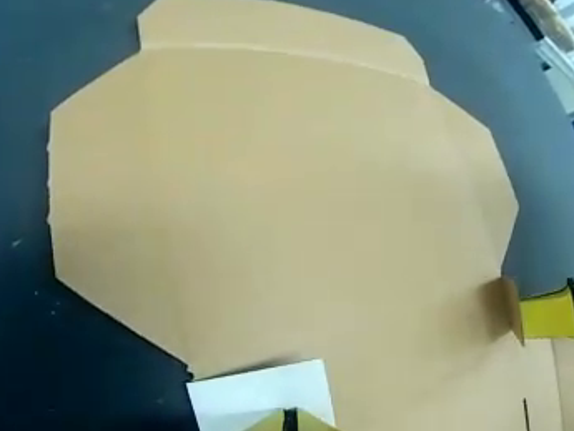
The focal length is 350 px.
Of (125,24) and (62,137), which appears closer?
(62,137)

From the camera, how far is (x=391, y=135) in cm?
18.8

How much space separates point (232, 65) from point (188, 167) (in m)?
0.063

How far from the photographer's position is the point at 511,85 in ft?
1.088

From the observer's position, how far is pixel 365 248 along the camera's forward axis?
5.98 inches

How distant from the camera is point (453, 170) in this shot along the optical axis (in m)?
0.203

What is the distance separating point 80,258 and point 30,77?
9.2 centimetres

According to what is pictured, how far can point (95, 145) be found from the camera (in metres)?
0.118

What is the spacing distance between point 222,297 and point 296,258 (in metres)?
0.034

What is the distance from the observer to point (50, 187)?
0.346ft

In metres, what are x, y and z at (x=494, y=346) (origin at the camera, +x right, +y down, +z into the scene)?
(0.125, 0.072, 0.171)

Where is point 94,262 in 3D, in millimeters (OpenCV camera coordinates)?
(-64, 13, 104)

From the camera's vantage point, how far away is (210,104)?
0.479ft

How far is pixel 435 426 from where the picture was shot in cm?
13.6

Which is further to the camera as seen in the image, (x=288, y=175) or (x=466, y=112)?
(x=466, y=112)

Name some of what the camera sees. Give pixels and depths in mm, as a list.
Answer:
- box (511,310): 179 mm
- cardboard (291,195): 145 mm

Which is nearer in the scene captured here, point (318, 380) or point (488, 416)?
point (318, 380)

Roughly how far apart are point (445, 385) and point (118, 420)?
0.148 meters
